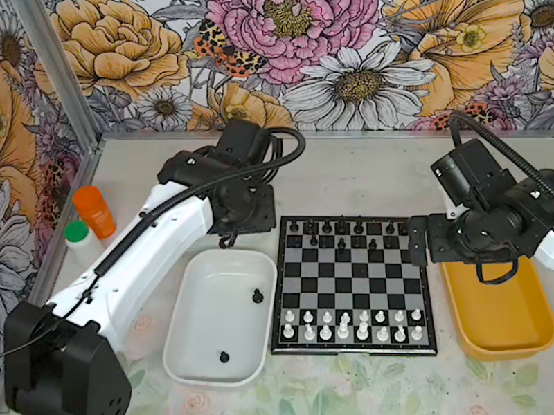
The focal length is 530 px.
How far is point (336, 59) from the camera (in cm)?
113.1
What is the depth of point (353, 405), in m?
0.847
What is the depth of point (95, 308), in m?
0.459
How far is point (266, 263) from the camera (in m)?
0.954
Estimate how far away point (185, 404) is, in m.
0.848
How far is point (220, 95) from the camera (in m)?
1.203
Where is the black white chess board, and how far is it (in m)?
(341, 285), 0.981 m
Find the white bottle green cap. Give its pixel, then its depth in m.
(82, 247), 0.950 m
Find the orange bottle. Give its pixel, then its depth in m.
(92, 204), 0.994 m
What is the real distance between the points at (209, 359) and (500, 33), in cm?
84.9
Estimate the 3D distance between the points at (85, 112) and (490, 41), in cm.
91.2
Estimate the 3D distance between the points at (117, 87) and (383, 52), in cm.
59.9
